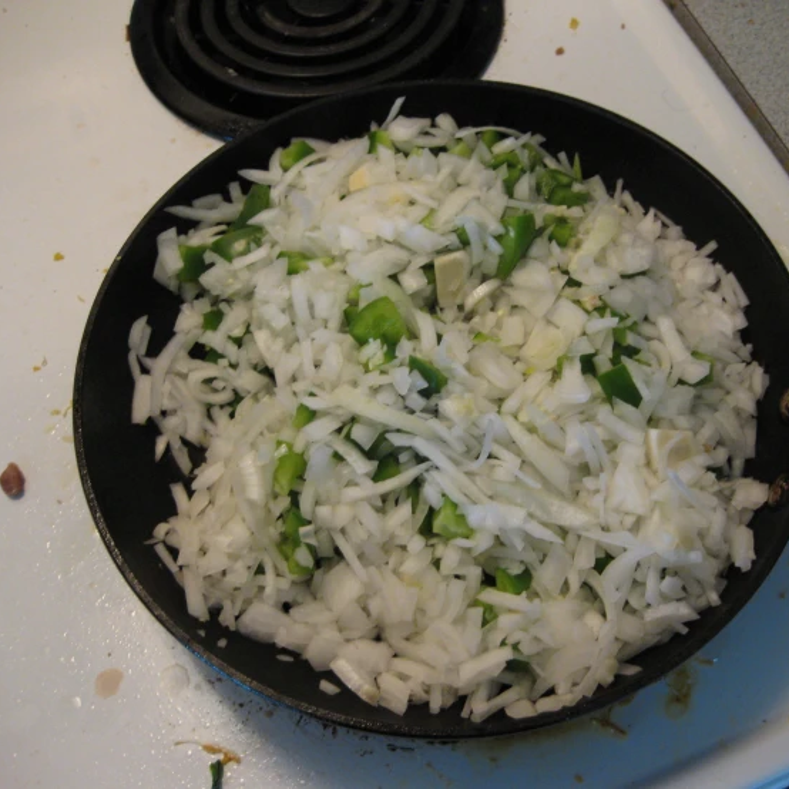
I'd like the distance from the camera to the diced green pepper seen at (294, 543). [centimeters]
42.0 cm
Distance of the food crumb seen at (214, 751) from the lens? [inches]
16.8 in
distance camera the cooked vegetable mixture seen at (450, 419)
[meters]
0.413 m
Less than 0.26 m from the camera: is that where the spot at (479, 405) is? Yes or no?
No
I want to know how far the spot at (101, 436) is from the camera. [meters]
0.436 m
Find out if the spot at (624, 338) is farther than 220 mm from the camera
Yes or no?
Yes
